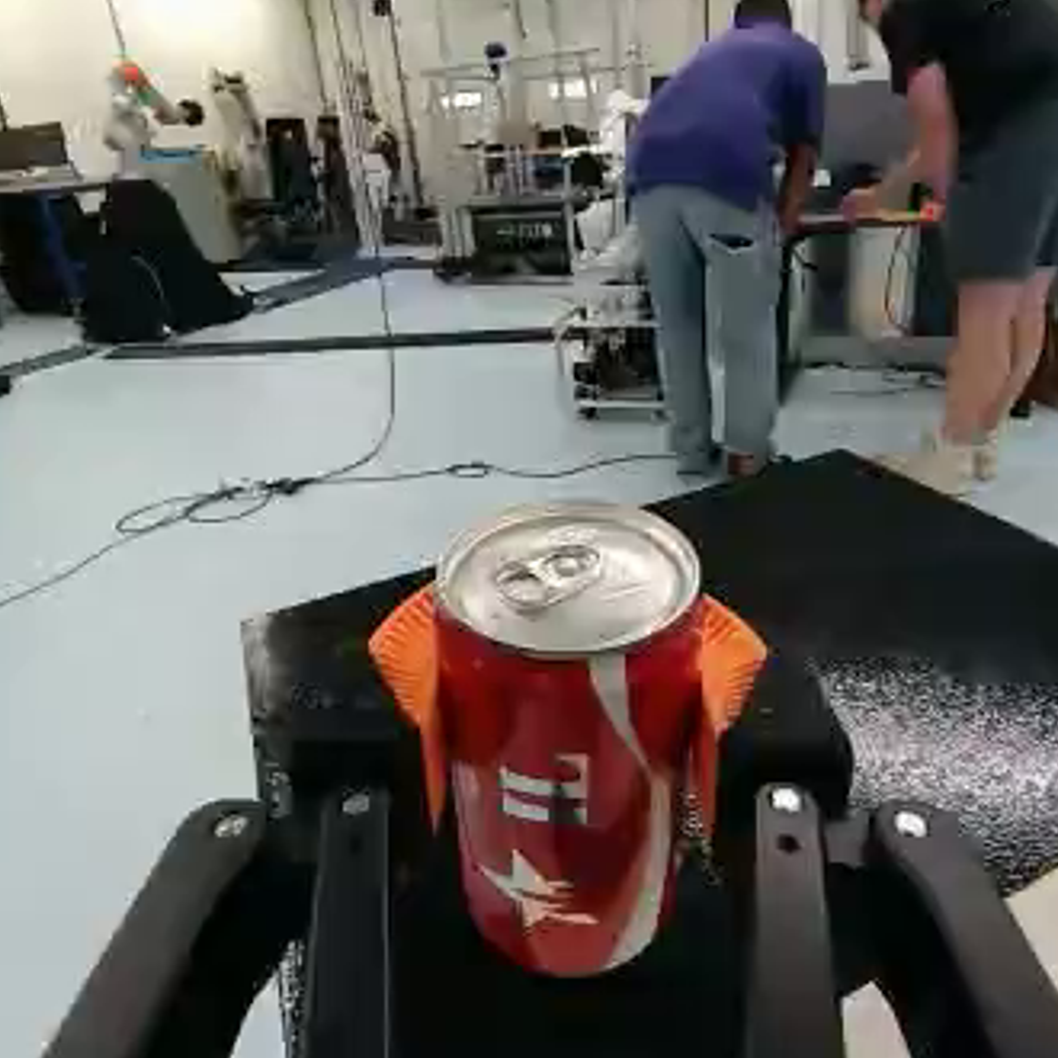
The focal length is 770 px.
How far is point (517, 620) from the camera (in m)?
0.156
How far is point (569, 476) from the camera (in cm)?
262.8
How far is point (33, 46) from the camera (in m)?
6.086
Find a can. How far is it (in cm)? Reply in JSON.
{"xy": [565, 604], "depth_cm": 16.0}
